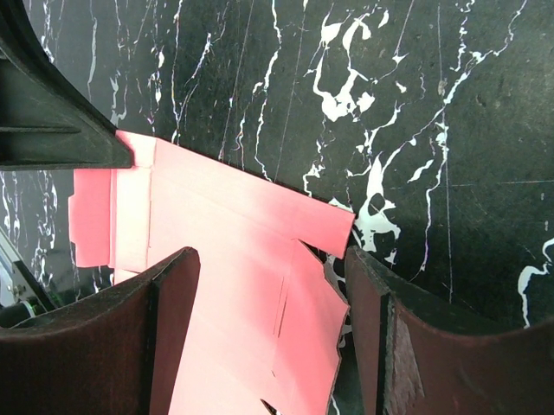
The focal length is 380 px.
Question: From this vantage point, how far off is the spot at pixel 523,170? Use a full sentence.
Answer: Along the camera's viewing axis, the spot at pixel 523,170 is 4.6 in out.

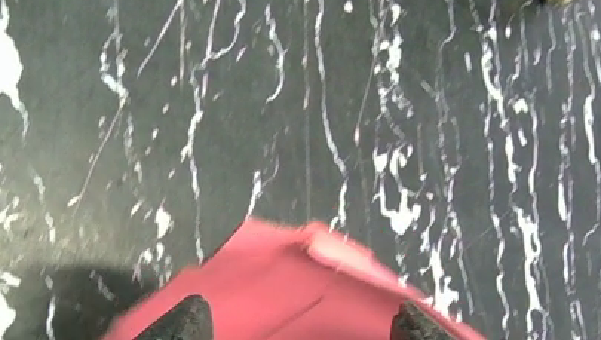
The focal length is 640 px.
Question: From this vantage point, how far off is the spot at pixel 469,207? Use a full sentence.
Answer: Along the camera's viewing axis, the spot at pixel 469,207 is 14.1 in out.

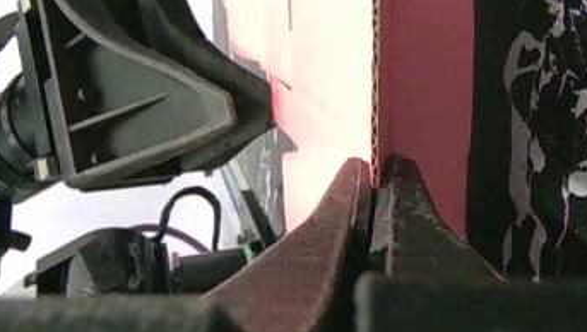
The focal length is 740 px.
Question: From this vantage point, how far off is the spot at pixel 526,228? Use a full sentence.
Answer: Along the camera's viewing axis, the spot at pixel 526,228 is 7.5 in out.

